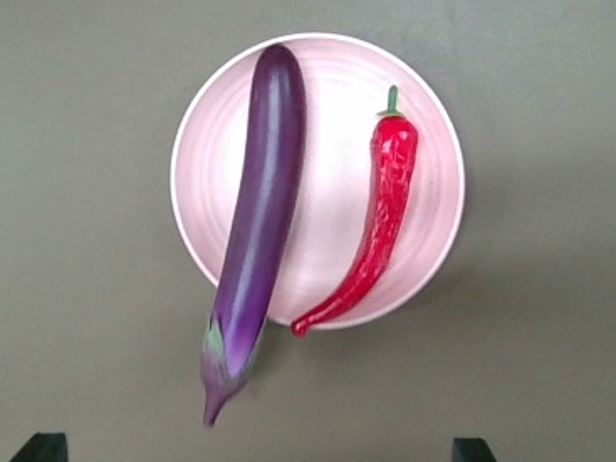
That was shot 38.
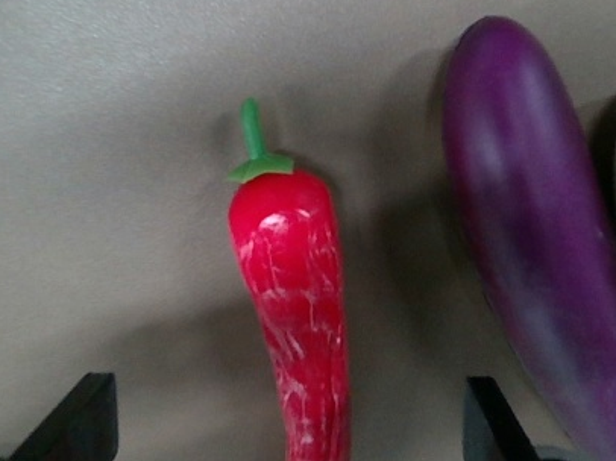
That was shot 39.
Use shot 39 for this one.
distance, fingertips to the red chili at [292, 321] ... 20 millimetres
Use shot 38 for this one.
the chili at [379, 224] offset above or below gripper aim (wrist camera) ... 26 millimetres up
